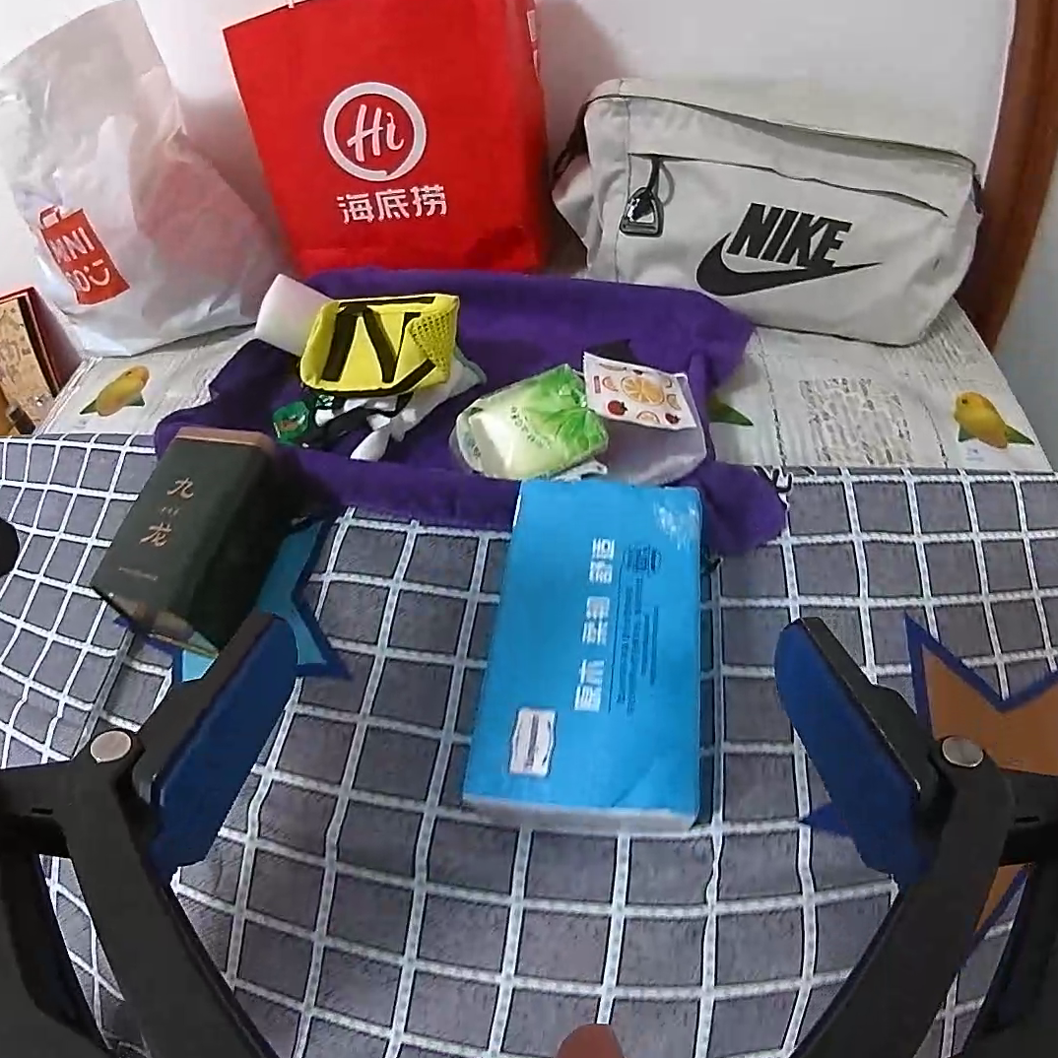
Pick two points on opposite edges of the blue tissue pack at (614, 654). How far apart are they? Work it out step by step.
Physical size ≈ 8.5 cm
Opposite edges: (488, 654), (699, 655)
Size in pixels = √((699 - 488)² + (655 - 654)²) = 211 px
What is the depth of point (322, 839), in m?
0.227
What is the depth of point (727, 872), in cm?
20.3
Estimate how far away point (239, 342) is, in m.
0.506
